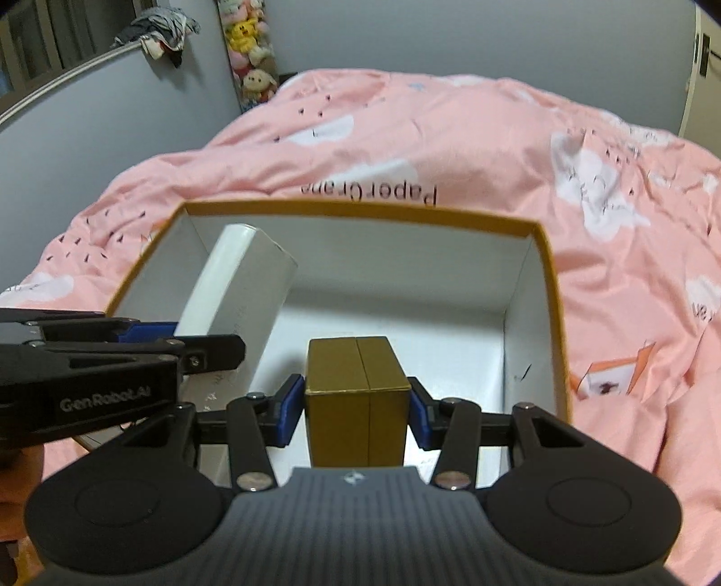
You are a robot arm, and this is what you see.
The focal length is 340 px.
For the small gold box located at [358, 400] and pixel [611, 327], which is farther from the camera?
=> pixel [611, 327]
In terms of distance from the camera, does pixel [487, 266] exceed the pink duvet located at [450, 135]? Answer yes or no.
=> no
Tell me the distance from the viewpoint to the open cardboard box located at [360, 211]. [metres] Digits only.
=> 0.242
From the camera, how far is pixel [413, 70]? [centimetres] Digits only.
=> 147.8
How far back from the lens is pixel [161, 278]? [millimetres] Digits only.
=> 261
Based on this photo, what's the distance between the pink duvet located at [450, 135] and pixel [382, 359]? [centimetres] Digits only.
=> 34.5
